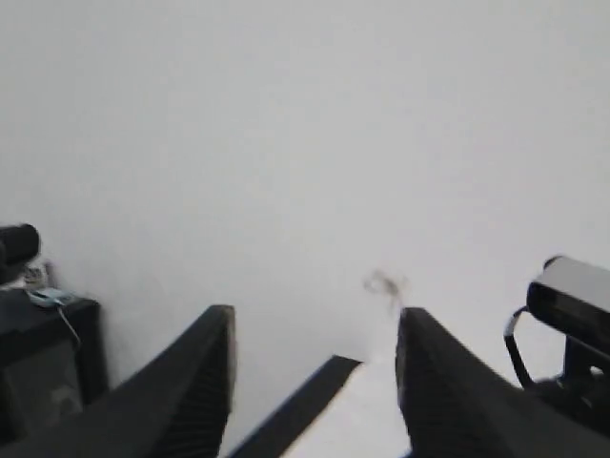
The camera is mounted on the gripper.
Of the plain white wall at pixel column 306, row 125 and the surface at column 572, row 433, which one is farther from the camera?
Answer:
The plain white wall at pixel column 306, row 125.
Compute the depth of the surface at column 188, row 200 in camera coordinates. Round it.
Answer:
Roughly 74 cm.
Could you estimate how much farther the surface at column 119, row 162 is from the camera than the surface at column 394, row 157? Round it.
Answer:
Roughly 16 cm.
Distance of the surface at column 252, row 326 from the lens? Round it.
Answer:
Roughly 75 cm.
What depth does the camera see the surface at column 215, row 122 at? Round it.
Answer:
Roughly 69 cm.
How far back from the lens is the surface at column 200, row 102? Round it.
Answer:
Roughly 69 cm.
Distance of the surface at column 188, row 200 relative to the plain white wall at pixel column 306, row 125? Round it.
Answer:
Roughly 23 cm.
